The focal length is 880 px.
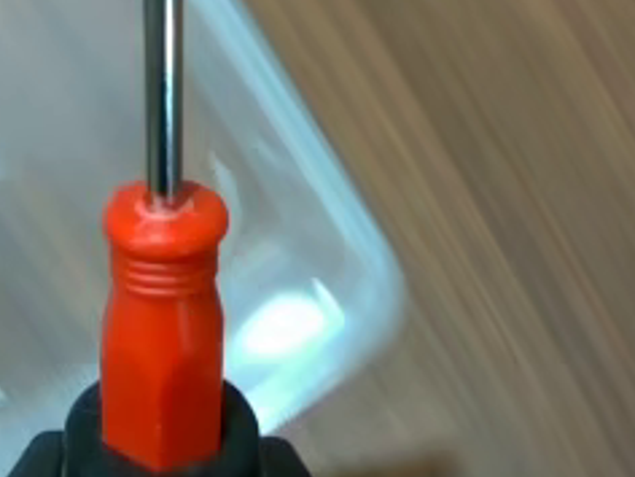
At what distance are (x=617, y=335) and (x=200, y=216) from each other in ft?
1.073

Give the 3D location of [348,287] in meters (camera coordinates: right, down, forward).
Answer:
(0.010, 0.018, 0.346)

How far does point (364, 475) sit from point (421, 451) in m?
0.024

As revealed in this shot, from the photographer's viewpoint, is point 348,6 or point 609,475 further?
point 609,475

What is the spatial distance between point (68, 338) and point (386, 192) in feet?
0.435

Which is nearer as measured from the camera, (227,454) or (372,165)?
(227,454)

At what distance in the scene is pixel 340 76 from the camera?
1.084 ft

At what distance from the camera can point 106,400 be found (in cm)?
8.1

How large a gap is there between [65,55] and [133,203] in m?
0.247

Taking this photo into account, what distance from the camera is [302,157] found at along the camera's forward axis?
0.333 meters

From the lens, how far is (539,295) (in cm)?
36.5

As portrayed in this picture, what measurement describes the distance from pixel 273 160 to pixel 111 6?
0.272 ft

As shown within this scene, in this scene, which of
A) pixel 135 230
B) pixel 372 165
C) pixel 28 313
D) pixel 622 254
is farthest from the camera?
pixel 622 254

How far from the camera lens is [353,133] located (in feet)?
1.101

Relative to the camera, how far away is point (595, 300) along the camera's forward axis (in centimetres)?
37.1

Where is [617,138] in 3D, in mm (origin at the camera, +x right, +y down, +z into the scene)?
(114, -40, 361)

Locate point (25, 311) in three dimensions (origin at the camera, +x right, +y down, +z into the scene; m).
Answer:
(-0.110, 0.028, 0.318)

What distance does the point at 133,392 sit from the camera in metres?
0.079

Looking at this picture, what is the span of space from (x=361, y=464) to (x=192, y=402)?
0.292 meters

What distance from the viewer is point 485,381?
367mm

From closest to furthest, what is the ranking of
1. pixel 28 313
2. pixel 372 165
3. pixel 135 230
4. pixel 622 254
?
pixel 135 230
pixel 28 313
pixel 372 165
pixel 622 254

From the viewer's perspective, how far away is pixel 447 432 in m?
0.367
